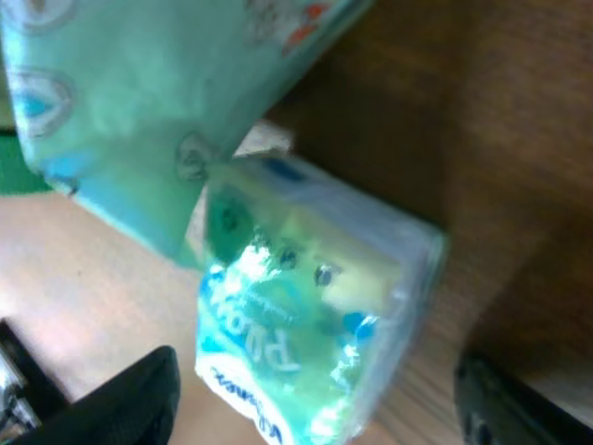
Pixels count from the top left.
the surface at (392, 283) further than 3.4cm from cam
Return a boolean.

True

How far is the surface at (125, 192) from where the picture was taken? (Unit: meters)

0.084m

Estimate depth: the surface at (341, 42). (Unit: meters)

0.089m

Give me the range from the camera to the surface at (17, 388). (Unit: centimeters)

42.3cm

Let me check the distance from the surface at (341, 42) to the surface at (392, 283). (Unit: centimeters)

5.5cm

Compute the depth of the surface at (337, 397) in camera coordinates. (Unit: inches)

3.4in

